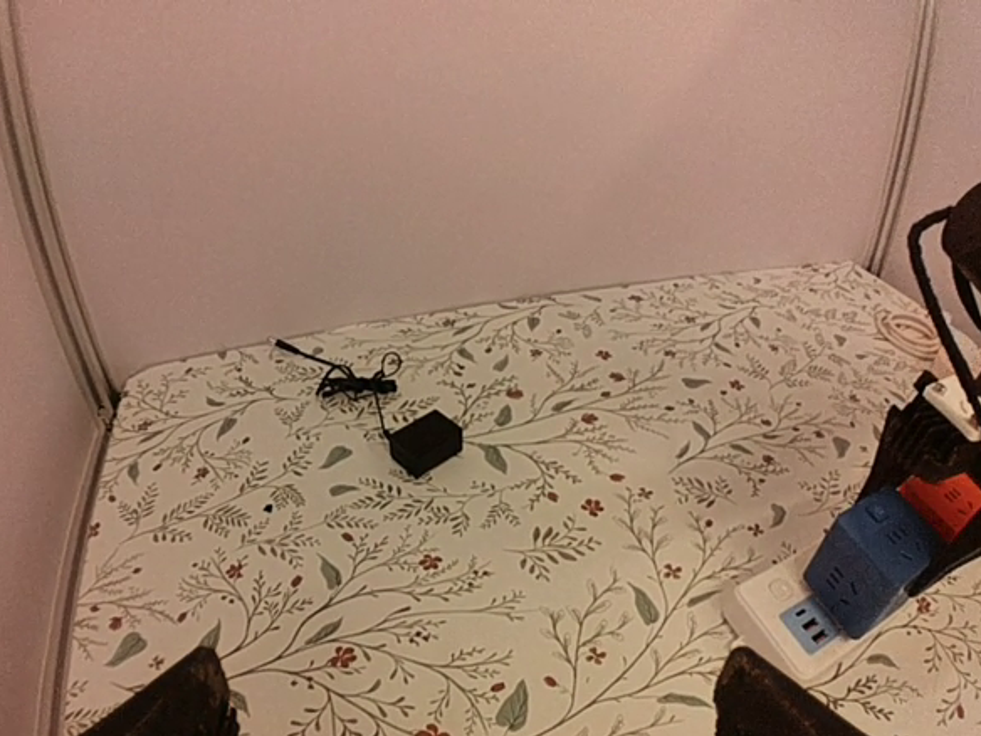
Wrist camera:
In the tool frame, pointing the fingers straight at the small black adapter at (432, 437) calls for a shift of 3.1 cm left and 13.1 cm down.
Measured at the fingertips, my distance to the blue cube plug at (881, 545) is 28.3 cm.
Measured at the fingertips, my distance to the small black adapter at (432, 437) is 35.5 cm.
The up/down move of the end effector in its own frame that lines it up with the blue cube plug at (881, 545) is 9.7 cm down.
